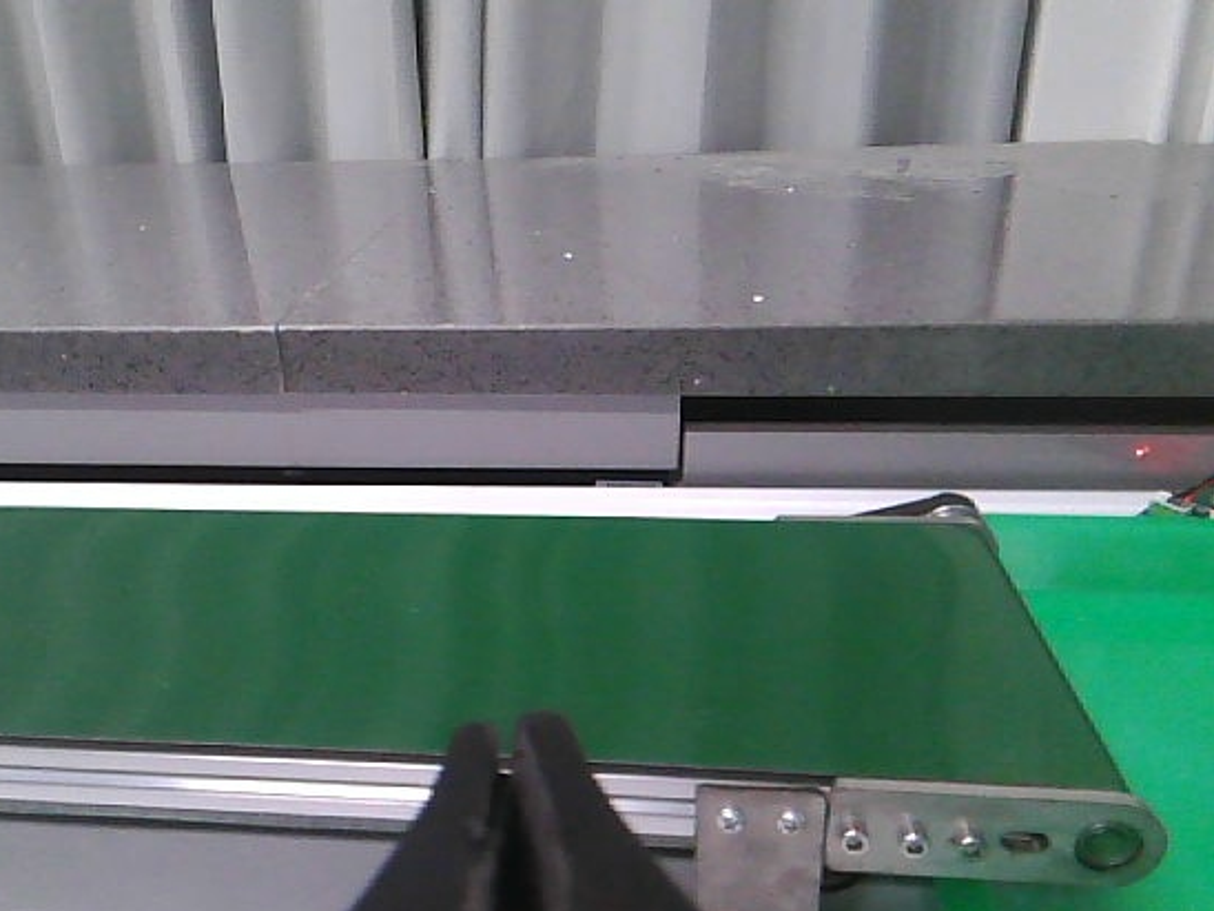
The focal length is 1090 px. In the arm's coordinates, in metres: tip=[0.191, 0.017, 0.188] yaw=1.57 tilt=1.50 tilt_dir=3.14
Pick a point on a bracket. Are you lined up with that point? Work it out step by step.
Bracket: pixel (951, 838)
Going straight down, the gripper lands: below the image
Gap right in the image ≈ 0.106 m
Gap up in the image ≈ 0.128 m
Image right, in the arm's axes = (cos(yaw), sin(yaw)) = (cos(1.57), sin(1.57)) = (0.001, 1.000)
Image up, in the arm's axes = (-sin(yaw), cos(yaw)) = (-1.000, 0.001)
Move = gap right × image right + gap up × image up = 0.106 × (0.001, 1.000) + 0.128 × (-1.000, 0.001) = (-0.128, 0.106) m
New position = tip + move = (0.191, 0.017) + (-0.128, 0.106) = (0.063, 0.123) m
Distance to move = √((-0.128)² + 0.106²) = 0.166 m
Lined up (within 0.02 m)? 0.166 ≥ 0.02, so no
